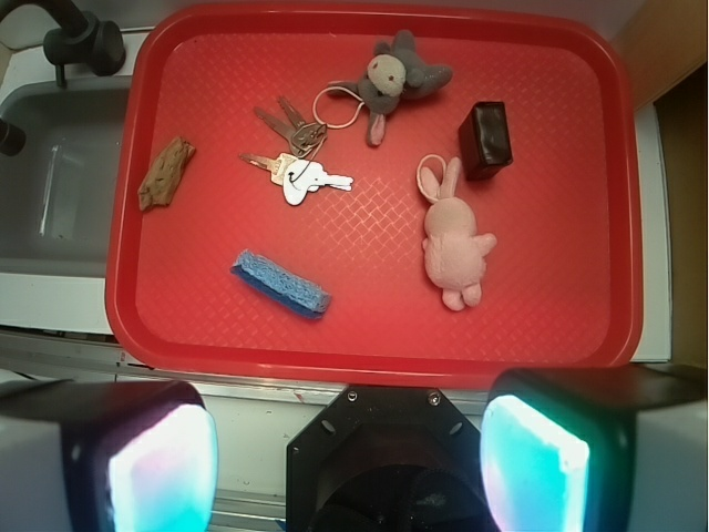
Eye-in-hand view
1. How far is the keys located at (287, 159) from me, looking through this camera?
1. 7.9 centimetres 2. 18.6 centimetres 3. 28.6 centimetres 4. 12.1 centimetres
3.
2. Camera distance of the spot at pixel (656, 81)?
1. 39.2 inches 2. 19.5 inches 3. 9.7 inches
3.
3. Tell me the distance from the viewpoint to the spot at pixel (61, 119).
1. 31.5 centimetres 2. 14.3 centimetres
1.
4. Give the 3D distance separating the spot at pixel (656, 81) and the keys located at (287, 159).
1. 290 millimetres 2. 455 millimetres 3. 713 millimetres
1.
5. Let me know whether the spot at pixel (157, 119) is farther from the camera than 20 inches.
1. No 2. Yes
1.
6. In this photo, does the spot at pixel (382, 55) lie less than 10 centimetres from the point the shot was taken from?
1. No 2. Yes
1.
